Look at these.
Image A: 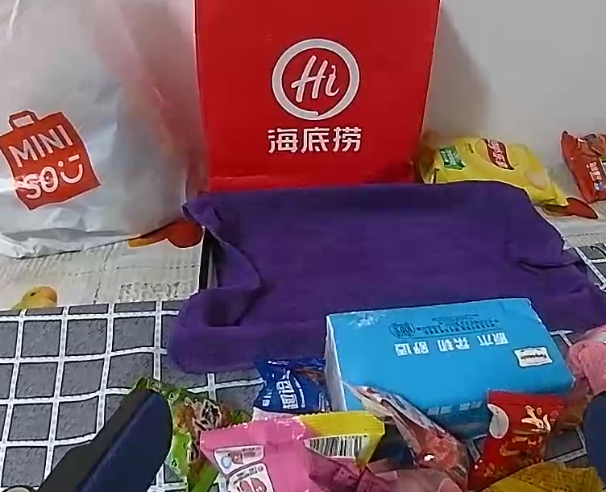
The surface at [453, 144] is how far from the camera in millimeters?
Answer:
591
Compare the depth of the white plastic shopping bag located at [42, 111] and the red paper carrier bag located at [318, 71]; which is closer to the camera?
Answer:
white plastic shopping bag
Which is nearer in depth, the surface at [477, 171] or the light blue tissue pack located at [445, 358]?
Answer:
light blue tissue pack located at [445, 358]
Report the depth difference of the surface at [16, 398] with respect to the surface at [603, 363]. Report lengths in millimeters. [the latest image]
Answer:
46
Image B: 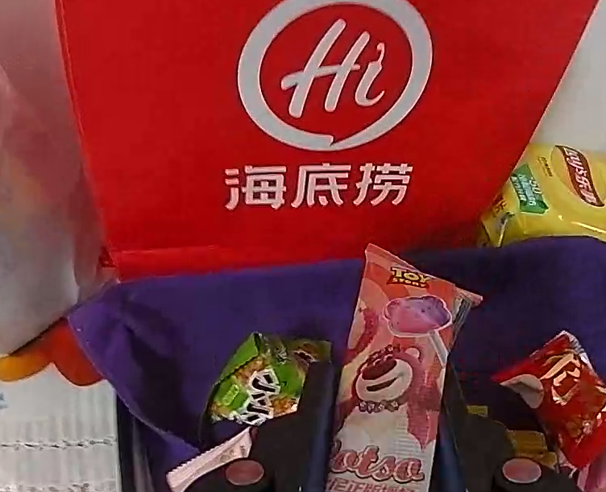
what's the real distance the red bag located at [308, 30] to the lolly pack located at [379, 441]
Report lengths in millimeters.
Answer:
152
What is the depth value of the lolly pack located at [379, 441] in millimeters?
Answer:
95
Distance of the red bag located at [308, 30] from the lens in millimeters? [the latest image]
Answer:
182
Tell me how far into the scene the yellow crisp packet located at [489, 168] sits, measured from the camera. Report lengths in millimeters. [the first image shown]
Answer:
563
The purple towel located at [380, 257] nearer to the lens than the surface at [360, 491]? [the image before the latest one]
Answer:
no
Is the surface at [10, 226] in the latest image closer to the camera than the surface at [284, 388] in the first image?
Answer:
yes
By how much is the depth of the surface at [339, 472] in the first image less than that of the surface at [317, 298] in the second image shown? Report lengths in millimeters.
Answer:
41
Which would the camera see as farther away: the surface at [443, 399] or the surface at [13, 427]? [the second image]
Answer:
surface at [13, 427]
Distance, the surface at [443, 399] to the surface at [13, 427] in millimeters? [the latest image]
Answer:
242
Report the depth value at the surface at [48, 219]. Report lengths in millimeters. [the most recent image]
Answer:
241
